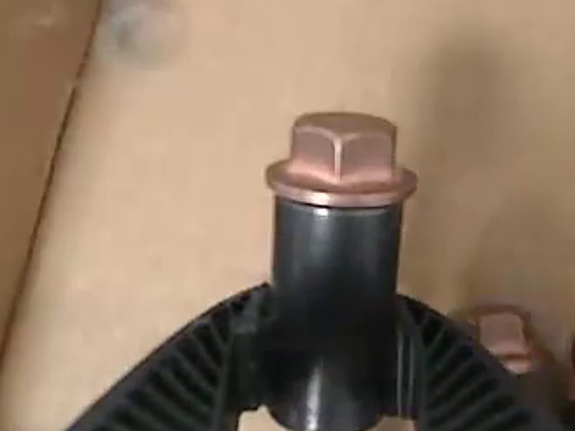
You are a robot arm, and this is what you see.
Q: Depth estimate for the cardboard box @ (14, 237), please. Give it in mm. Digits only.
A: 165
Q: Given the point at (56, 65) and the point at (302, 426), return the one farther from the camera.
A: point at (56, 65)
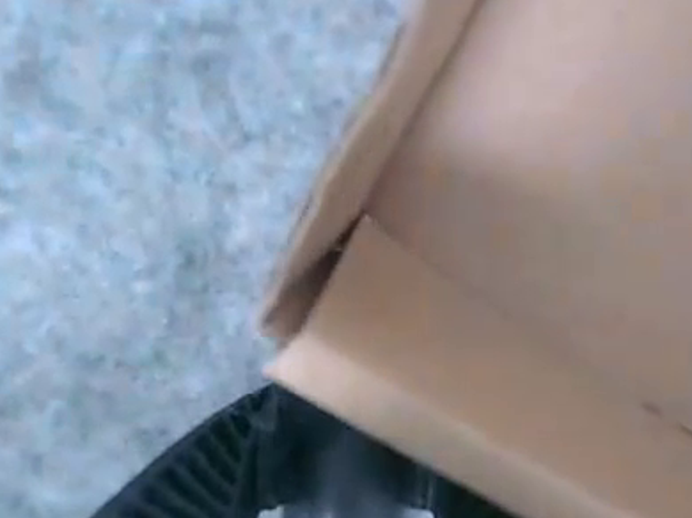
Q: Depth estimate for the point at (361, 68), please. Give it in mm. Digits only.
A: 109
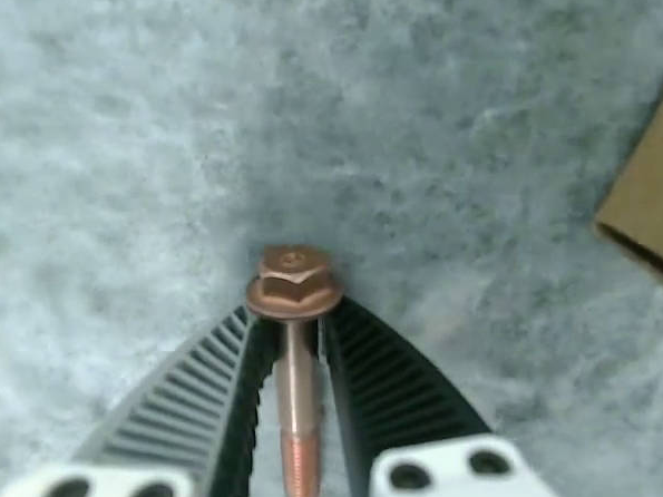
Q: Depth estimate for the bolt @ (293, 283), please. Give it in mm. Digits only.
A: 106
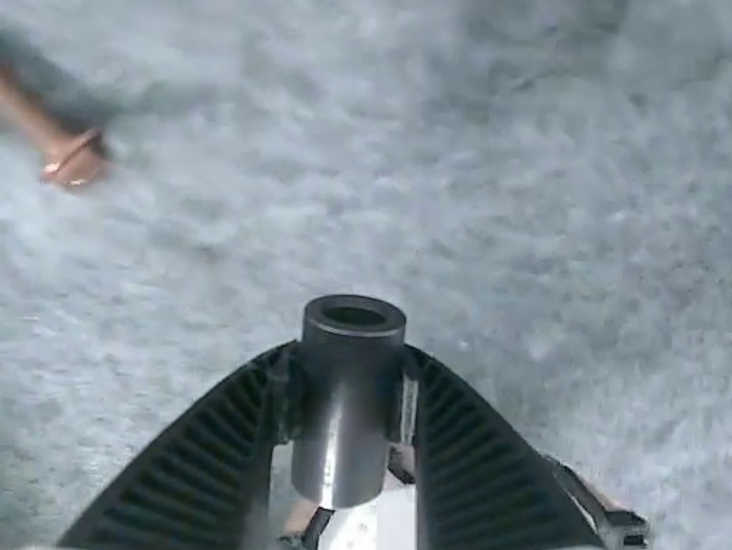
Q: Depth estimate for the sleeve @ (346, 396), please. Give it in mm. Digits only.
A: 115
